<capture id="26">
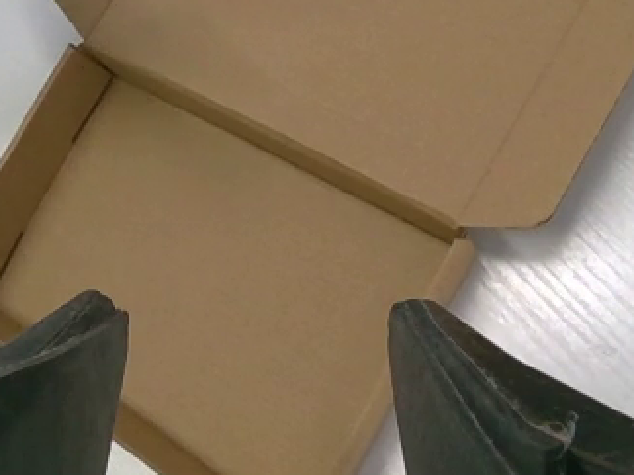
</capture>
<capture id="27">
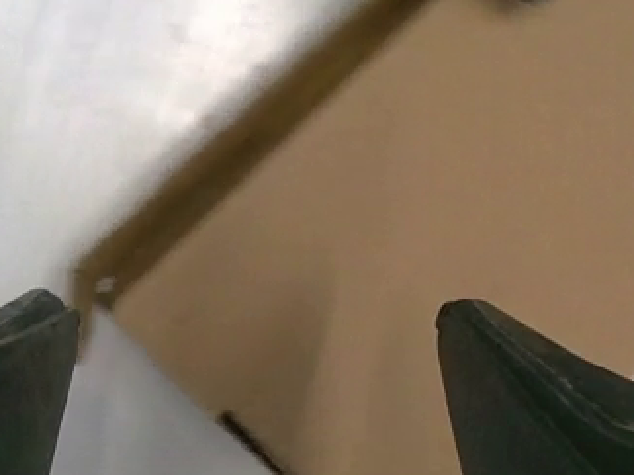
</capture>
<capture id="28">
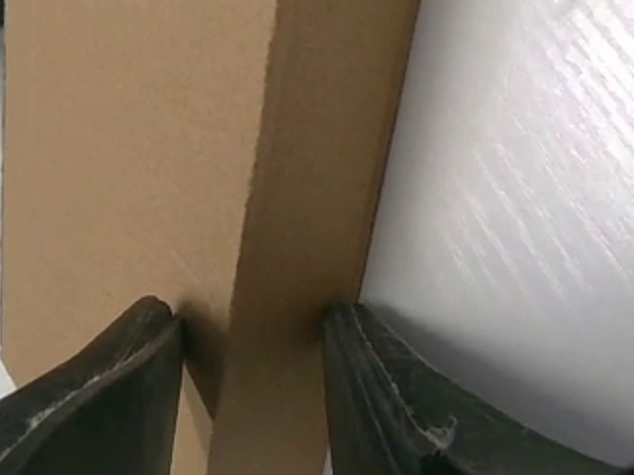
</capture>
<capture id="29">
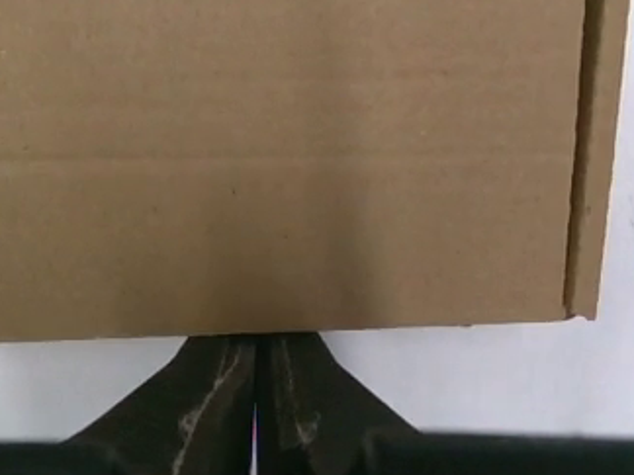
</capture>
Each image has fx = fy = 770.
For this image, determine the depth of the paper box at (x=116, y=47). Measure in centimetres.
around 10.5 cm

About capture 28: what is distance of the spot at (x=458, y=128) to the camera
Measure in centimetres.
around 13.0 cm

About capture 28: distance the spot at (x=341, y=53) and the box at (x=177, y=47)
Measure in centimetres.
around 3.3 cm

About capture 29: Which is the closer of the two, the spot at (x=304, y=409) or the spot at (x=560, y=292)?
the spot at (x=304, y=409)

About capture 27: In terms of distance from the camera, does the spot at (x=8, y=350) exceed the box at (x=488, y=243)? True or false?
false

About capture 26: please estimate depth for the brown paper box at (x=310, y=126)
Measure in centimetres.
around 29.7 cm

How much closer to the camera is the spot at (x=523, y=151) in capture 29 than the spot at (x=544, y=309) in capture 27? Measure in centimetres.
10.8 cm

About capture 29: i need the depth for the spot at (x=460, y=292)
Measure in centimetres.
around 12.2 cm

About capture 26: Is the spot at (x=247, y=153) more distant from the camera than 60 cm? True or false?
false

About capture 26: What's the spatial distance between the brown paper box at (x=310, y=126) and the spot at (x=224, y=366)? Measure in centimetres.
around 10.6 cm

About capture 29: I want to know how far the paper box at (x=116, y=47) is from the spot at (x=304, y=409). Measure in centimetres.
around 5.6 cm

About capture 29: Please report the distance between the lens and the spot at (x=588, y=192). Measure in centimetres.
around 12.1 cm

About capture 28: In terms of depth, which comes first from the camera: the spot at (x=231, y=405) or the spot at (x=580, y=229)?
the spot at (x=580, y=229)

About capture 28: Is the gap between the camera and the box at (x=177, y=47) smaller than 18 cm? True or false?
true

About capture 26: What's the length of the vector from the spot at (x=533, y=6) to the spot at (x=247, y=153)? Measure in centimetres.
around 13.0 cm

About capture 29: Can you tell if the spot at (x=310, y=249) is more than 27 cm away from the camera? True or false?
false

